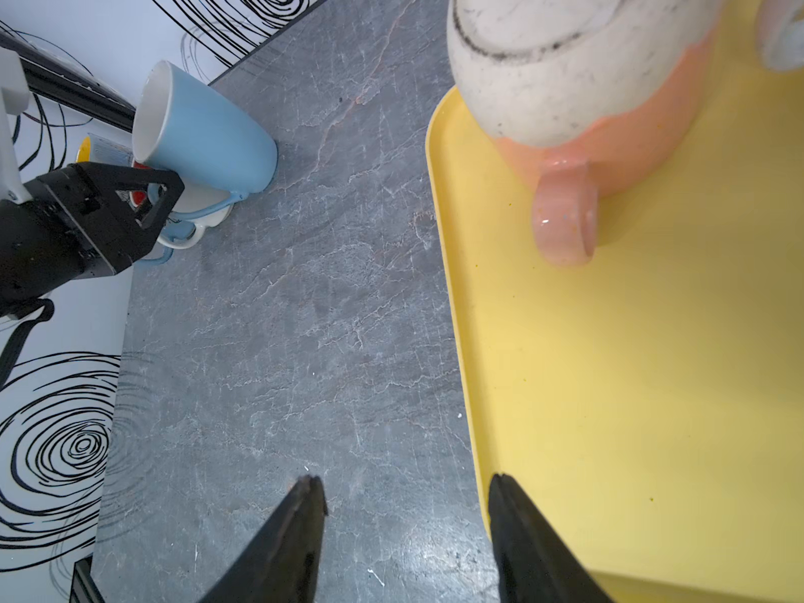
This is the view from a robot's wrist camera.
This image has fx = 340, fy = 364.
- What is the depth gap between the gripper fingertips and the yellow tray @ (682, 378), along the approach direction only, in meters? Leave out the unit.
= 0.052
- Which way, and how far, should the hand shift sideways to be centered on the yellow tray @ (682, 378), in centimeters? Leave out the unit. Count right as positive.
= 12.1
